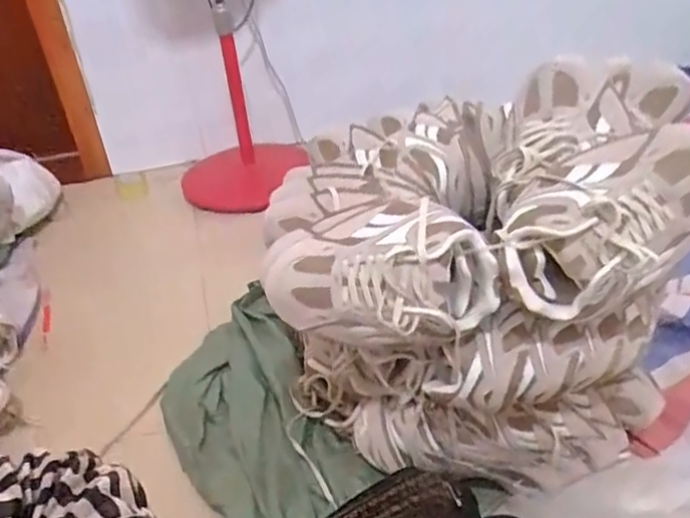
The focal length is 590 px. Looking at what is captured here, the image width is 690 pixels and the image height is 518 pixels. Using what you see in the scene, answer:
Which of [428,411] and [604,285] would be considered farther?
[428,411]

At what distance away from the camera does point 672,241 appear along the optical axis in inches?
25.45

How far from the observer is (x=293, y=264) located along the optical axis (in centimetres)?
71.3

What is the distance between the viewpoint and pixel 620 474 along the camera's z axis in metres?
0.85

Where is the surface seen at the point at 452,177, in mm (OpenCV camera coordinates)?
(146, -111, 814)

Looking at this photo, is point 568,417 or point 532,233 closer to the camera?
point 532,233

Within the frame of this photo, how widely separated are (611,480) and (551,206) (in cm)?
44.0

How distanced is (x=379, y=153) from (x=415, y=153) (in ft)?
0.25

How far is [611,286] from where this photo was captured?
24.51 inches

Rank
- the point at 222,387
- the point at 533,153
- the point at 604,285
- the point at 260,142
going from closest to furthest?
the point at 604,285 → the point at 533,153 → the point at 222,387 → the point at 260,142

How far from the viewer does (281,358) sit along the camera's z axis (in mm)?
1236

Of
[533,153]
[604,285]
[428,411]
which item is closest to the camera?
[604,285]

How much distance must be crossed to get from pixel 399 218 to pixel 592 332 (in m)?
0.26

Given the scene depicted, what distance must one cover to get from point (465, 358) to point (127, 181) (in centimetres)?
170.5

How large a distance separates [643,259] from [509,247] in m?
0.13

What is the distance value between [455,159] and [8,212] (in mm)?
1563

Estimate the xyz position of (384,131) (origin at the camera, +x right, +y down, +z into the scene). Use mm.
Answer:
(60, -197, 916)

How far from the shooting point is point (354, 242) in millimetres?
717

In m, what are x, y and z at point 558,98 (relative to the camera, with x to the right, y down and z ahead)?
(0.255, -0.192, 0.729)

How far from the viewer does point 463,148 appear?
88.1 cm

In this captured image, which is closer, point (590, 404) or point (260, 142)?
point (590, 404)

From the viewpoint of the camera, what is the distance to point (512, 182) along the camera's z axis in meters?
0.72

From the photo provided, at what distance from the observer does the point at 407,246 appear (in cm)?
65.6
